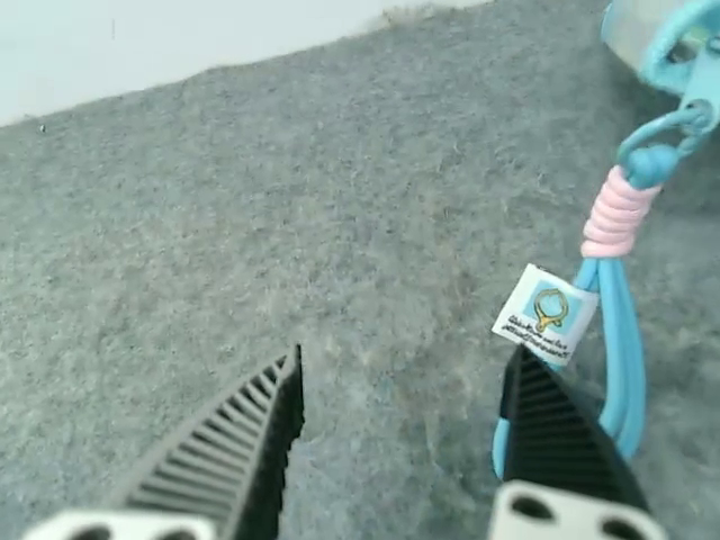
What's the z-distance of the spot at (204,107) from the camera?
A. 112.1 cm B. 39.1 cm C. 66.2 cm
B
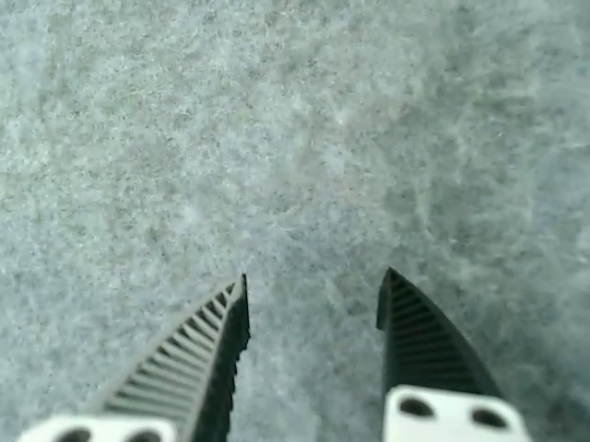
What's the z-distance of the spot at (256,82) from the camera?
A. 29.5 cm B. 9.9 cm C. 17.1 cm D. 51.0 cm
C
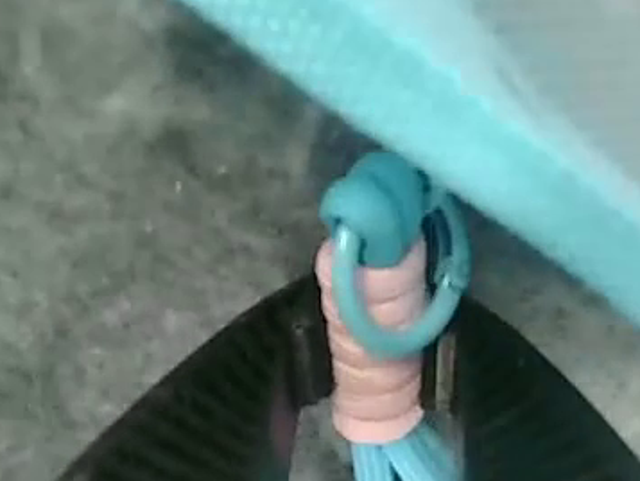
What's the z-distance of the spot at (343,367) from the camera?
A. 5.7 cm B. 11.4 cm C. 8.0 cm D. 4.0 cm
B
